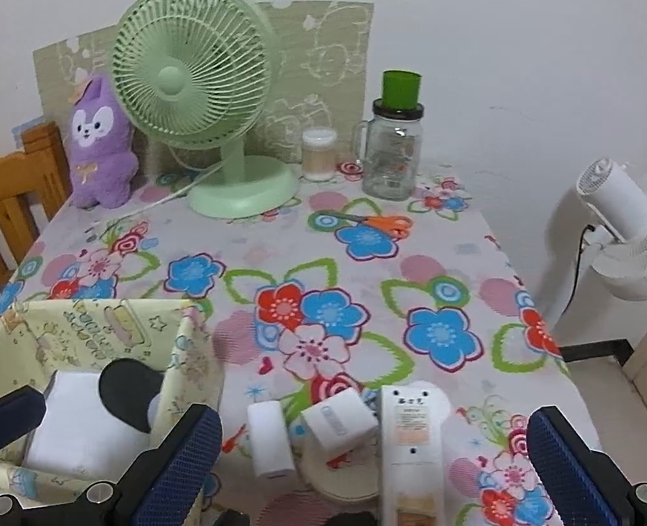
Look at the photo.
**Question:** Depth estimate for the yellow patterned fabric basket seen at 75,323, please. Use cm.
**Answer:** 28.4cm

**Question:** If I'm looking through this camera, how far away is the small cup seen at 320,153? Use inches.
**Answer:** 23.5in

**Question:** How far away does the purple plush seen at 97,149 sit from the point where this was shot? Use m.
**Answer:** 0.535m

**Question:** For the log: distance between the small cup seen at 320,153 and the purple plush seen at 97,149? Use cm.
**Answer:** 35.8cm

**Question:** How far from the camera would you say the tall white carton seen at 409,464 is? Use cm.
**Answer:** 24.2cm

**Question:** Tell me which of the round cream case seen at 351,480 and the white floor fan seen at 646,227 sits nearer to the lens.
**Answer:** the round cream case

